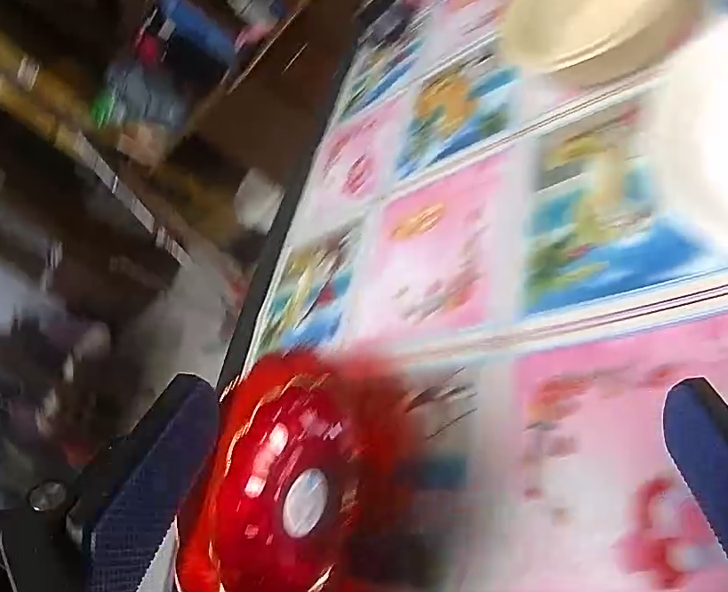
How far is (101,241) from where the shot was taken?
3.69 meters

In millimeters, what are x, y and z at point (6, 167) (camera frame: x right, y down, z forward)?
(-2633, -809, 3285)

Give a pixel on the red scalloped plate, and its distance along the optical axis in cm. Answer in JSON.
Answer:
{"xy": [273, 508], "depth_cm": 36.7}

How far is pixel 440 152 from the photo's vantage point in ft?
1.37

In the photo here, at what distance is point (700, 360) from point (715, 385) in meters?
0.01

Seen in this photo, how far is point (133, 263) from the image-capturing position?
3760 millimetres

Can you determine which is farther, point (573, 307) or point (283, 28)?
point (283, 28)

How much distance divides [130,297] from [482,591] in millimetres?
4272

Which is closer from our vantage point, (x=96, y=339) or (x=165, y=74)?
(x=165, y=74)

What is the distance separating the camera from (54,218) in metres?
3.48

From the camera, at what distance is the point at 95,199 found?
3.87 meters

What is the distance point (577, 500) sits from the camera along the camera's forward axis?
0.690 ft

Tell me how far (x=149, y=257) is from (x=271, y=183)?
2251 mm

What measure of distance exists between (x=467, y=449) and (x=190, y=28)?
5.873 feet

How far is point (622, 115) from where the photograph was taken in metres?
0.28

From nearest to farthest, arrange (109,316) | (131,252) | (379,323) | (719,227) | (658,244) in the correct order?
(719,227)
(658,244)
(379,323)
(131,252)
(109,316)

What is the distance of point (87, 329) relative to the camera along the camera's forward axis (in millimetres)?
3263

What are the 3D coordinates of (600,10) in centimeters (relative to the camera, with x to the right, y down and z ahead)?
(17.2, -21.0, 33.7)
